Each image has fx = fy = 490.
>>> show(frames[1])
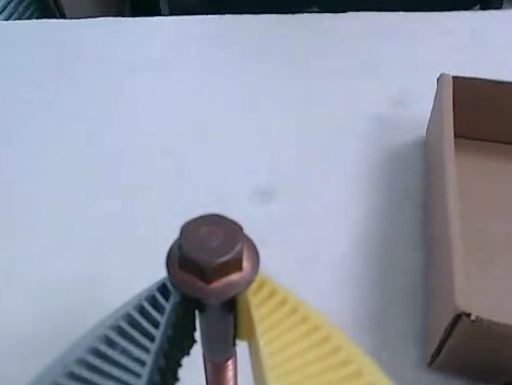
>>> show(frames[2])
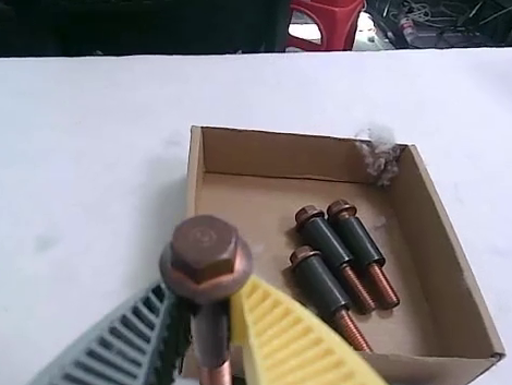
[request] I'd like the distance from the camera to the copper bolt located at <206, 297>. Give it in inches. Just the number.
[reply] 4.5
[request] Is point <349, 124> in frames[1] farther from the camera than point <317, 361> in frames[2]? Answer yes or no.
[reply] Yes
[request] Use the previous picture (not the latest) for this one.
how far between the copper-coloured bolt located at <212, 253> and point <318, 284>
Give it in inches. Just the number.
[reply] 5.9
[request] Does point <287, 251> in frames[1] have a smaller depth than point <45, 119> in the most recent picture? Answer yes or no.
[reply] Yes
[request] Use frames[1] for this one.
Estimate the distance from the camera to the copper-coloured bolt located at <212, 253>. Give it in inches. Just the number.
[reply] 4.3
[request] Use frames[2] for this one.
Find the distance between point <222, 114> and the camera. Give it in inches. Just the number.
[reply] 16.8
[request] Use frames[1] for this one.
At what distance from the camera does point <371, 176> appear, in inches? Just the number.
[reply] 12.1
